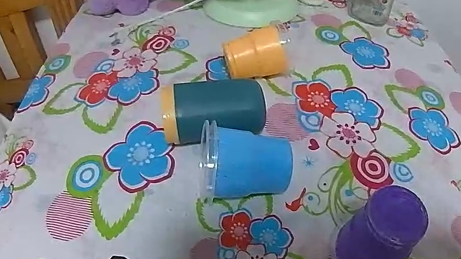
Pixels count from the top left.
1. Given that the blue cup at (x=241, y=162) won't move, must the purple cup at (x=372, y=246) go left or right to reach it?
Left
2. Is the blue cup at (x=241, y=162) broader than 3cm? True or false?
True
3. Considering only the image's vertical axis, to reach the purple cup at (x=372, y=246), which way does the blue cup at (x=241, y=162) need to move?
Down
